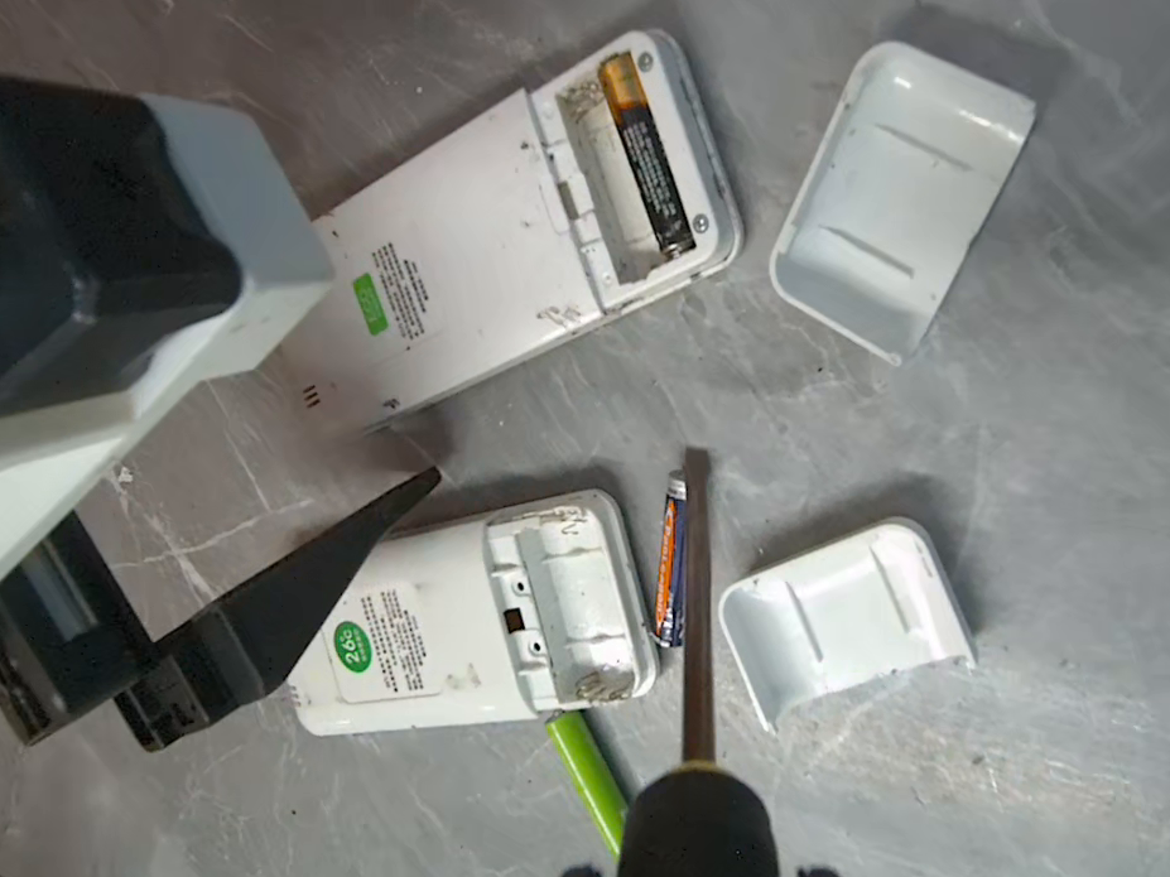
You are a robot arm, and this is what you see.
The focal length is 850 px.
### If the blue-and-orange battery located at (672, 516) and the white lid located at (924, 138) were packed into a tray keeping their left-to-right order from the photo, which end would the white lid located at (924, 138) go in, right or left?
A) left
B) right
B)

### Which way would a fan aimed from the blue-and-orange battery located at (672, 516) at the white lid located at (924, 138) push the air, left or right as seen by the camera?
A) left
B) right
B)

